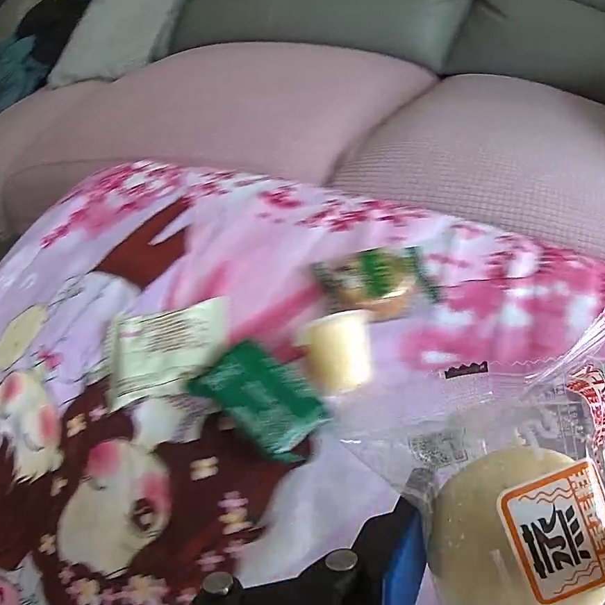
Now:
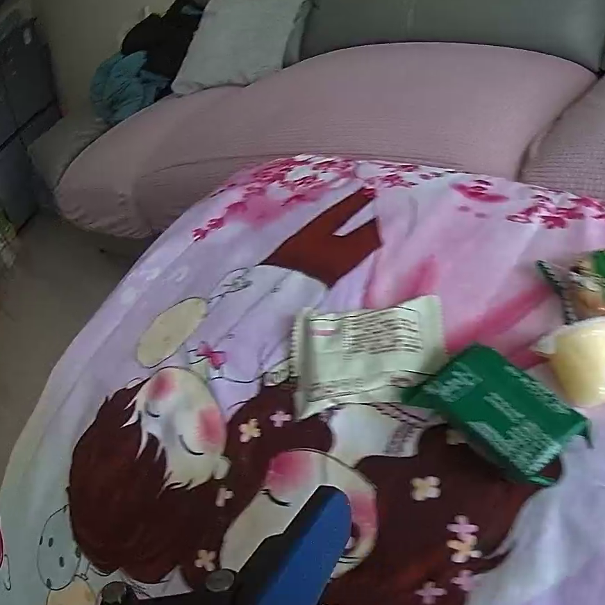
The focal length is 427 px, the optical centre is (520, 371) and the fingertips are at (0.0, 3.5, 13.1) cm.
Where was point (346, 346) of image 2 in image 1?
[146, 345]
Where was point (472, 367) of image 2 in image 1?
[240, 359]
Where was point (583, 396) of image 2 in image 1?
[332, 382]
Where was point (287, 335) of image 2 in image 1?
[105, 337]
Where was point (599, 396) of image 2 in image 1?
[346, 382]
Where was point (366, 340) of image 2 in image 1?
[161, 339]
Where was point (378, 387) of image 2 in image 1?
[170, 380]
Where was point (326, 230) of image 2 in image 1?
[145, 238]
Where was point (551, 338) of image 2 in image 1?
[302, 331]
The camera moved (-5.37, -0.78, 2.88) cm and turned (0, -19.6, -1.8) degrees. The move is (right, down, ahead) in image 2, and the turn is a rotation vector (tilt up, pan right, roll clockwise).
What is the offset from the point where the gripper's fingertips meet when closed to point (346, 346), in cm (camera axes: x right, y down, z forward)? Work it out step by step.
Same point in image 1: (146, 345)
Lens distortion: too large to triangulate
Depth by eye ≈ 20.9 cm
Right of the camera ≈ -9.0 cm
Down from the camera ≈ -1.3 cm
Offset = (right, down, depth) − fingertips = (-9.0, -1.3, 20.9) − (0.0, 3.5, 13.1) = (-9.0, -4.8, 7.8) cm
Is that point where the fingertips would close? no
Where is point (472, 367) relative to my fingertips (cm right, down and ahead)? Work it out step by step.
Same point in image 1: (240, 359)
Lens distortion: too large to triangulate
Depth by eye ≈ 20.0 cm
Right of the camera = (x − centre x) × depth ÷ focal length = (472 − 520) × 20.0 ÷ 427 = -2.2 cm
Down from the camera = (y − centre y) × depth ÷ focal length = (367 − 371) × 20.0 ÷ 427 = -0.2 cm
Offset = (right, down, depth) − fingertips = (-2.2, -0.2, 20.0) − (0.0, 3.5, 13.1) = (-2.2, -3.7, 6.9) cm
Is that point where the fingertips would close? no
